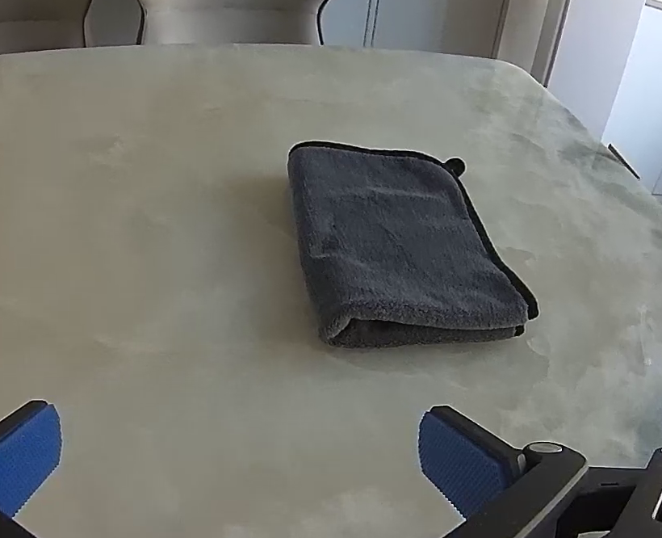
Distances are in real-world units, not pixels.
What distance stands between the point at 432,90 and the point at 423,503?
51.5cm

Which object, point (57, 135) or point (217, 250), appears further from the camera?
point (57, 135)

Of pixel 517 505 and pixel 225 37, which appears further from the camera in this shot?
pixel 225 37

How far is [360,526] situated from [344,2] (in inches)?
54.67

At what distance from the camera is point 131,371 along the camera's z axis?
32.6 cm

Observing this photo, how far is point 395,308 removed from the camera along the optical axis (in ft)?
1.16

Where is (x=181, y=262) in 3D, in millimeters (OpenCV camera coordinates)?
(-101, -4, 401)

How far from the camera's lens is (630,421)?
1.148 ft

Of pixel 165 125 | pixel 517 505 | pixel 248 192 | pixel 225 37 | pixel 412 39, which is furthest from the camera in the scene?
pixel 412 39

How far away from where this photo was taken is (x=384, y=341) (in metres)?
0.36

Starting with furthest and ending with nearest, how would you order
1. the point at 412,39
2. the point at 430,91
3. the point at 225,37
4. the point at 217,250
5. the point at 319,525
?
the point at 412,39 > the point at 225,37 > the point at 430,91 > the point at 217,250 > the point at 319,525

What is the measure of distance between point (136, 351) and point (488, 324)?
21.4 centimetres

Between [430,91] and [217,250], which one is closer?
[217,250]

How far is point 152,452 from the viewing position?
11.43 inches

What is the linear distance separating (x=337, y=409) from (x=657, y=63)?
1785 millimetres

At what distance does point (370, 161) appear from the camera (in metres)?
0.48

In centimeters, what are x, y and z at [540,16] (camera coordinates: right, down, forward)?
(54.7, -62.6, 137.2)

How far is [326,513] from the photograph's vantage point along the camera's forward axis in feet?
0.92

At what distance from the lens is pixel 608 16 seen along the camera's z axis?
4.277 feet

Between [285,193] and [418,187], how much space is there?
10.6cm

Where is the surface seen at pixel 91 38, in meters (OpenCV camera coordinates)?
(-0.481, -0.482, 1.115)

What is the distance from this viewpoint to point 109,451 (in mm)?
285

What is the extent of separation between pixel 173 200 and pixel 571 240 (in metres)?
0.33
